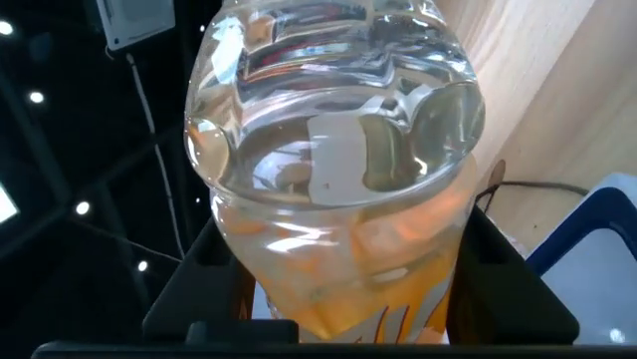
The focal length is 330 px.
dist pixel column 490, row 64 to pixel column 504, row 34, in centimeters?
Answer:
3.6 centimetres
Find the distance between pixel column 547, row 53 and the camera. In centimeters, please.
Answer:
37.8 centimetres
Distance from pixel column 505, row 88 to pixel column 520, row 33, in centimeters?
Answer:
6.7 centimetres
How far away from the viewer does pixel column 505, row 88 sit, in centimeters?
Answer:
41.5 centimetres
